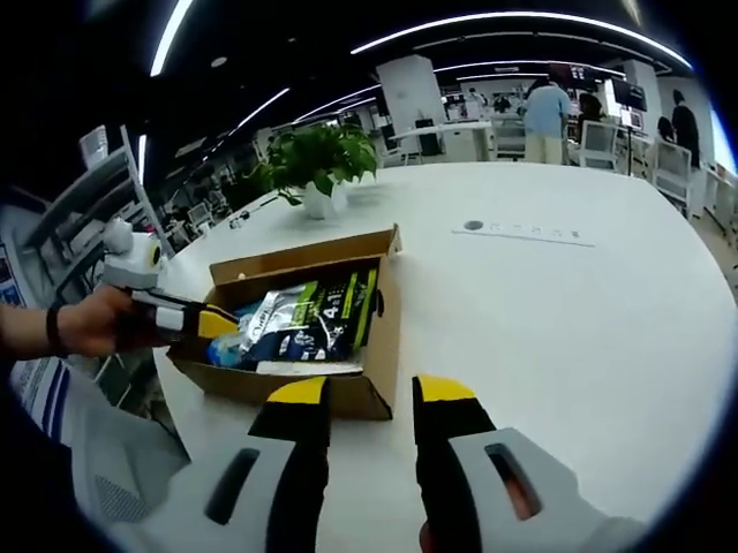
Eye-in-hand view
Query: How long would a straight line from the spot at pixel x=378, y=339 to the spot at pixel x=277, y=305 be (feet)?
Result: 0.5 feet
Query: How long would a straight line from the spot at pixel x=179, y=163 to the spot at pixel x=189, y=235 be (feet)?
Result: 6.3 feet
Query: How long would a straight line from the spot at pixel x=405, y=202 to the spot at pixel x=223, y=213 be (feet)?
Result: 16.7 feet
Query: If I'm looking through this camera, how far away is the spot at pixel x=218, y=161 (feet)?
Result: 15.4 feet
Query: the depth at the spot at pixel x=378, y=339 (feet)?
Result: 0.6 feet
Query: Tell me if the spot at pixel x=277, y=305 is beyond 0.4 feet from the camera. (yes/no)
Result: yes
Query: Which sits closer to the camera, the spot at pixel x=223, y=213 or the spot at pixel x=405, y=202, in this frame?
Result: the spot at pixel x=405, y=202
